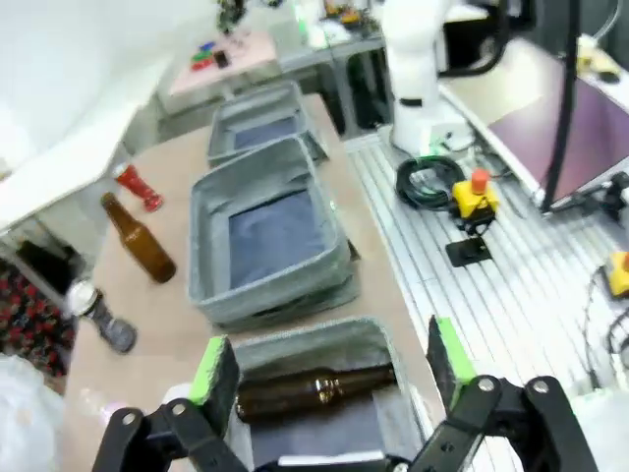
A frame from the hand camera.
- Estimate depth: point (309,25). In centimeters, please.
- approximately 169.8 cm
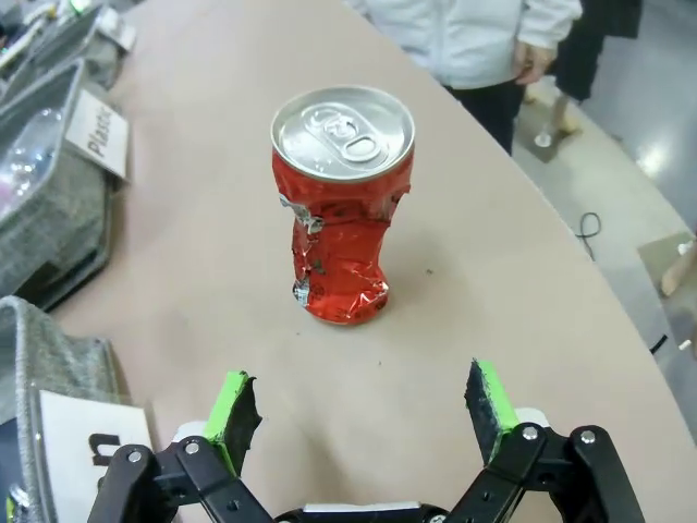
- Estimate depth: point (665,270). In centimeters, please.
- approximately 102.6 cm
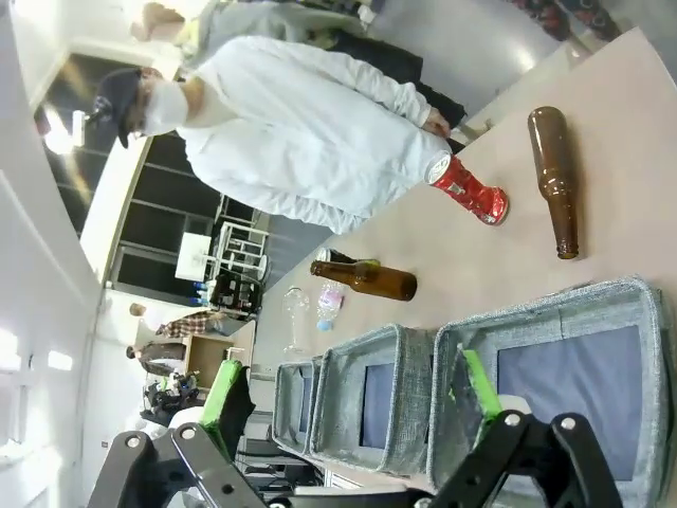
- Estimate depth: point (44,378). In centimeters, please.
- approximately 292.7 cm
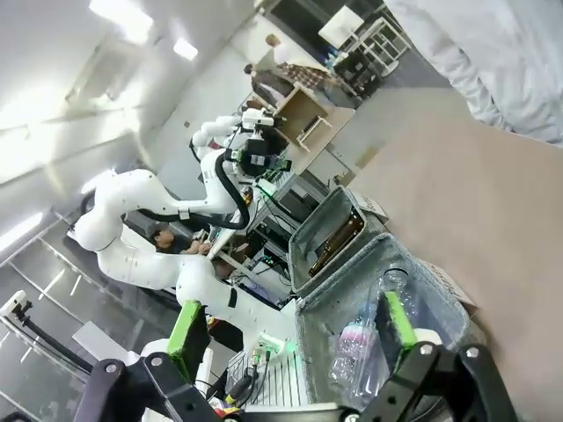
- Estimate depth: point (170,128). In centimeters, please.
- approximately 480.8 cm
